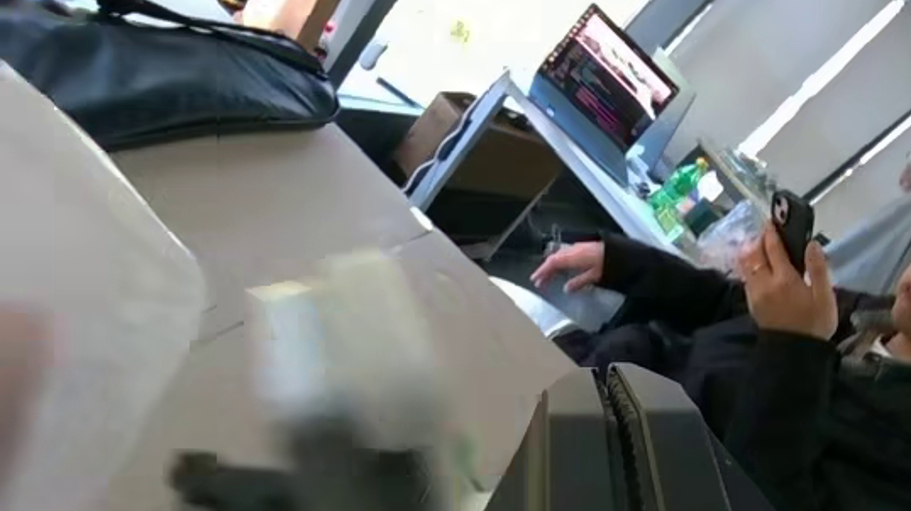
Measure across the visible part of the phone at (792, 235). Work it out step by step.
Real size ≈ 7.4 cm
Edges: (792, 193), (792, 266)
Size in the image = 266 - 193 = 73 px
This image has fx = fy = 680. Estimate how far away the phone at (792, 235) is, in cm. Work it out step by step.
Depth = focal length × real size / size in the image = 680 × 7.4 / 73 = 68.9 cm
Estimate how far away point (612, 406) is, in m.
0.08
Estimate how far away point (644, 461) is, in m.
0.07
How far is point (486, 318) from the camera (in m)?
0.63
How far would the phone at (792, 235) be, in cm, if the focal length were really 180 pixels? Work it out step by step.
Depth = focal length × real size / size in the image = 180 × 7.4 / 73 = 18.2 cm
